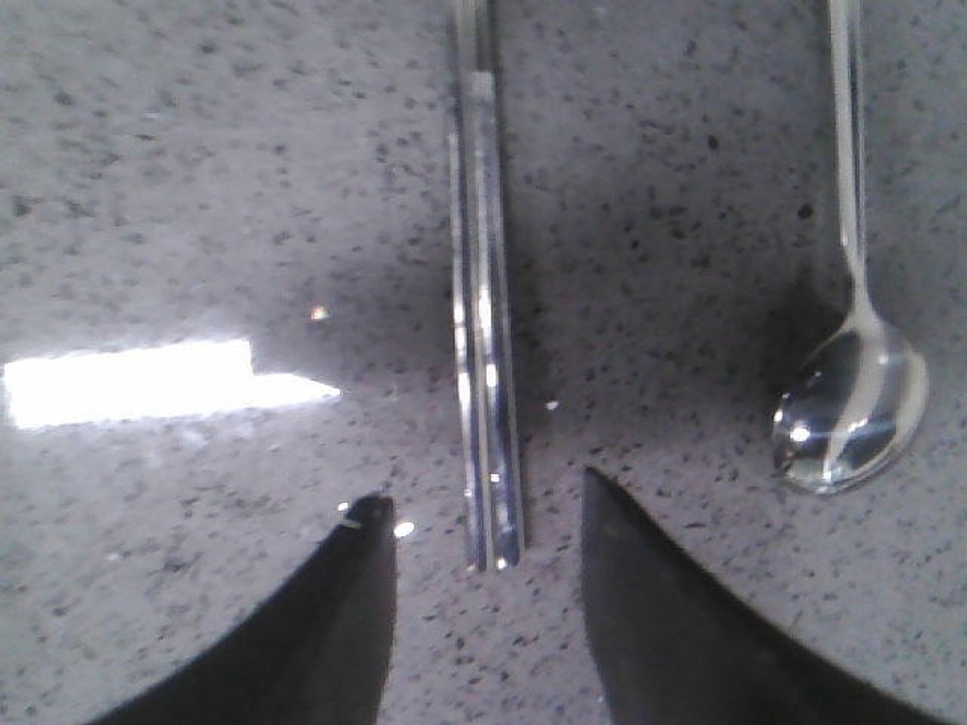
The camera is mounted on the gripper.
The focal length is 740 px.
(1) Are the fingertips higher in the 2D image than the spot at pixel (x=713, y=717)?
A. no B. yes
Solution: B.
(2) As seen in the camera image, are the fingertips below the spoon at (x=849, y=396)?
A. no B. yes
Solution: B.
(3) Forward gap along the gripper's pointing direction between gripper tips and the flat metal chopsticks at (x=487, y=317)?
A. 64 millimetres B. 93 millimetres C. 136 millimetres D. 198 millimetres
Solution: A.
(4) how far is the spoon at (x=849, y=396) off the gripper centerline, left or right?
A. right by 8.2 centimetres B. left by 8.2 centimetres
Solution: A.
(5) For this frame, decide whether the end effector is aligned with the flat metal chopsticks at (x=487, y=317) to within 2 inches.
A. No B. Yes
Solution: B.
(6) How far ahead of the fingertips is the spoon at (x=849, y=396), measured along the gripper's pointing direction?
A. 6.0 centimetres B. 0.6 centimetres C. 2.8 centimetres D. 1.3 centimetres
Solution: A.
